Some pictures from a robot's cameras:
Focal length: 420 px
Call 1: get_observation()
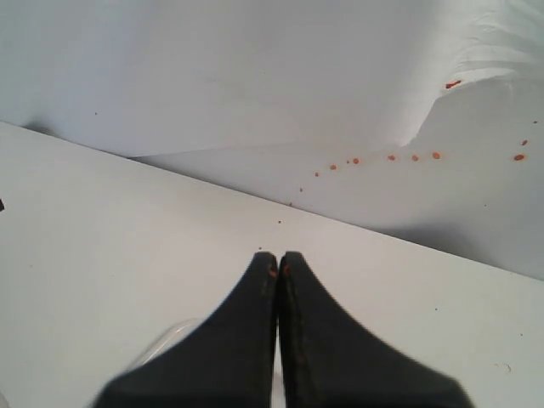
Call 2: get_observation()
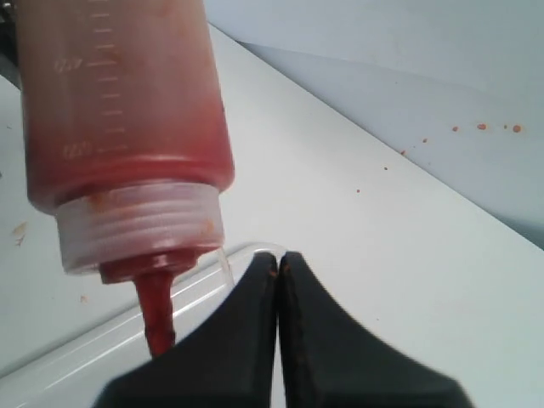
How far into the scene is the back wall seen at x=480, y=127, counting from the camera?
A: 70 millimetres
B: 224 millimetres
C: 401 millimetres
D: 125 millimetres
C
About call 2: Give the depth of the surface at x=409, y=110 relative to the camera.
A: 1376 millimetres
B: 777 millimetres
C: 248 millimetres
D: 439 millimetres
D
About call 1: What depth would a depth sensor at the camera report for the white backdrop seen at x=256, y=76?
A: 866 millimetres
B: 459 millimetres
B
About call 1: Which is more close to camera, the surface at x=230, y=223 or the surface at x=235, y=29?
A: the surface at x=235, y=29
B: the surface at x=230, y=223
A
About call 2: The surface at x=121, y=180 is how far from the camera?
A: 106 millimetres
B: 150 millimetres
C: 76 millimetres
A
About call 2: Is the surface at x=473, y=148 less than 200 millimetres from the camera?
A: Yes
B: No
B
